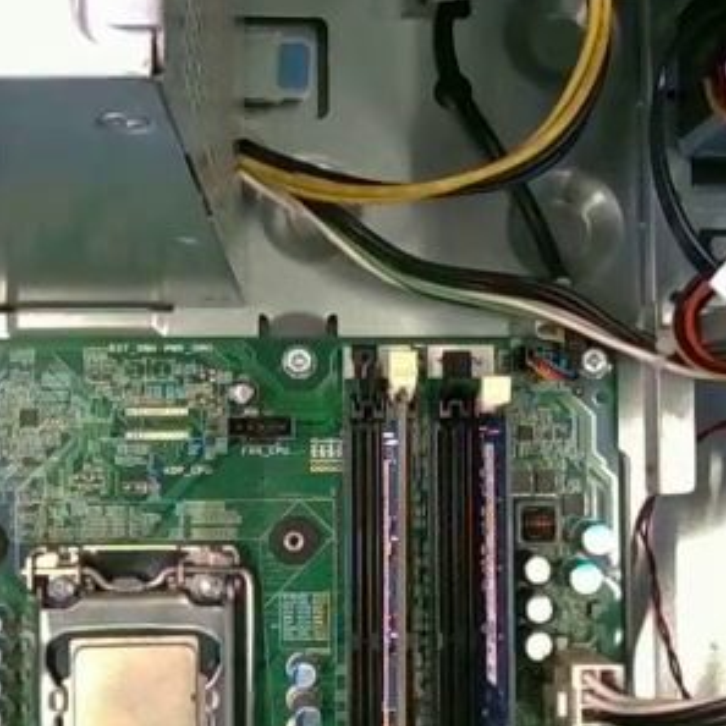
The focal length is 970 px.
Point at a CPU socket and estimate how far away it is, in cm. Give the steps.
Location: (143, 649)
Endpoints: (40, 695), (245, 695)
Apparent span = 245 - 40 = 205 px
Actual span: about 4.8 cm
Depth = focal length * actual span / apparent span = 970 * 4.8 / 205 = 22.7 cm
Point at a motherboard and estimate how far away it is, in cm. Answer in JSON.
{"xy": [13, 631], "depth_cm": 23.1}
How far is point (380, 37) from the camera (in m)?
0.252
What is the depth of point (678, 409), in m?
0.247
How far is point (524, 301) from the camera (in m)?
0.236
